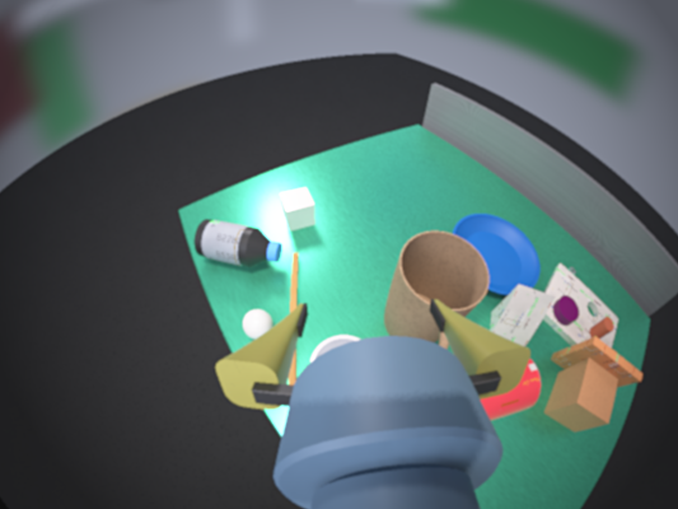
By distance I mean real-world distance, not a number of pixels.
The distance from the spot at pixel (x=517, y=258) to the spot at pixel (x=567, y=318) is 153 millimeters.
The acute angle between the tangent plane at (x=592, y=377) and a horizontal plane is 1 degree.
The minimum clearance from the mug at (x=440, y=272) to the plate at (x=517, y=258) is 68 millimeters.
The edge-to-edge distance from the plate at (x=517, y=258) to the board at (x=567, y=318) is 28 millimeters.
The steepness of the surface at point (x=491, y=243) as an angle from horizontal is 0 degrees.
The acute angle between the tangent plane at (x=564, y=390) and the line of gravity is 0 degrees.
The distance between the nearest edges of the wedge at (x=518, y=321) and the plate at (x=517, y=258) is 23 millimeters.
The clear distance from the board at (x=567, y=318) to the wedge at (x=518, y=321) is 32 millimeters.
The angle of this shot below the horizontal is 53 degrees.
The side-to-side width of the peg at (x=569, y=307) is 51 millimeters.
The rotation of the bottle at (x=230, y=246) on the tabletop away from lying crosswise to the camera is 11 degrees.
